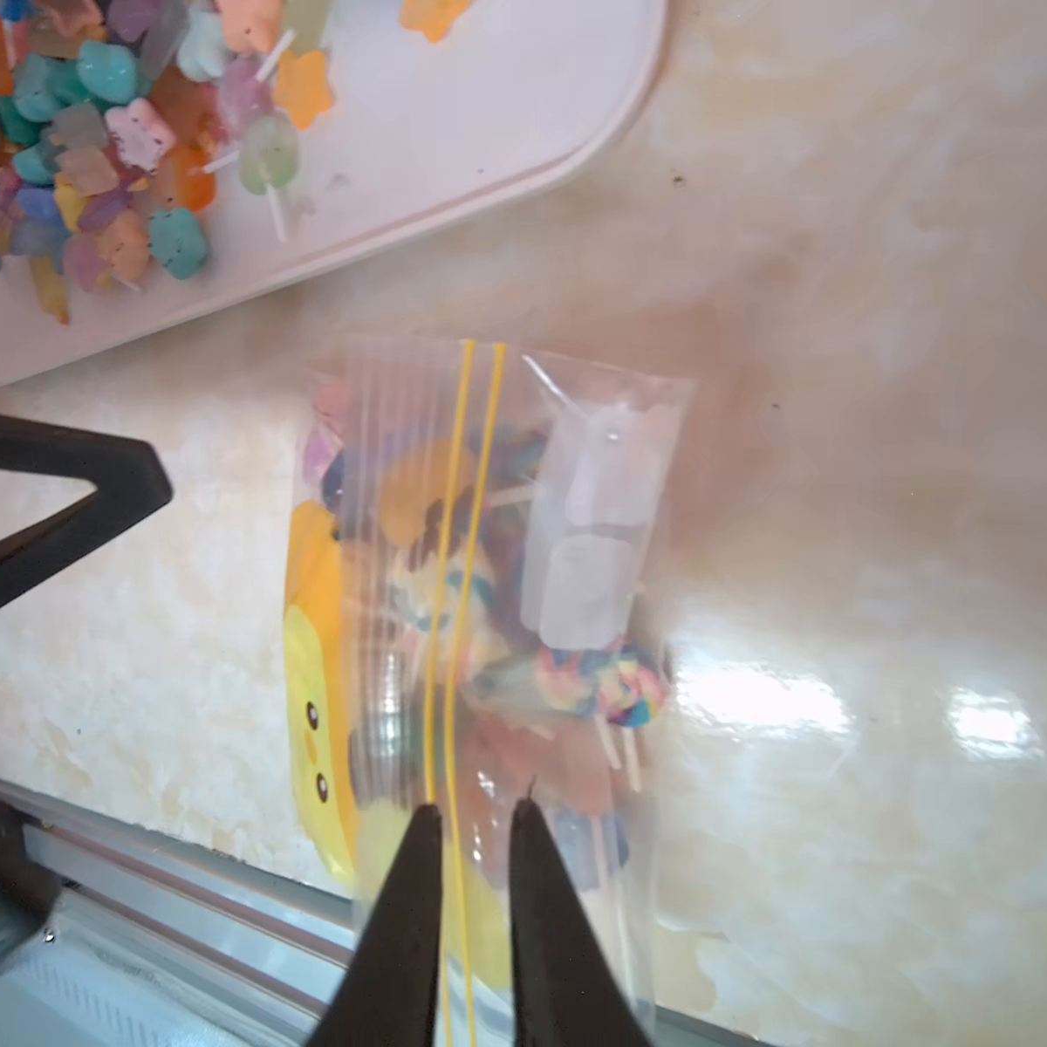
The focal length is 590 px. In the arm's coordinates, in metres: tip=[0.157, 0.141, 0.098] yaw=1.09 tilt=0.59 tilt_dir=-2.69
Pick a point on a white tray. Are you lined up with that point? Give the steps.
White tray: pixel (467, 121)
Where the gripper would land: (594, 681)
Gap right in the picture ~ -0.046 m
Gap up in the picture ~ 0.144 m
Picture right, in the arm's axes = (cos(yaw), sin(yaw)) = (cos(1.09), sin(1.09)) = (0.462, 0.887)
Picture up, in the arm's axes = (-sin(yaw), cos(yaw)) = (-0.887, 0.462)
Move = gap right * picture right + gap up * picture up = -0.046 * (0.462, 0.887) + 0.144 * (-0.887, 0.462) = (-0.149, 0.026) m
Target = tip + move = (0.157, 0.141) + (-0.149, 0.026) = (0.008, 0.167) m
Length of the move = sqrt((-0.149)**2 + 0.026**2) = 0.151 m
Lined up (within 0.02 m)? 0.151 >= 0.02, so no
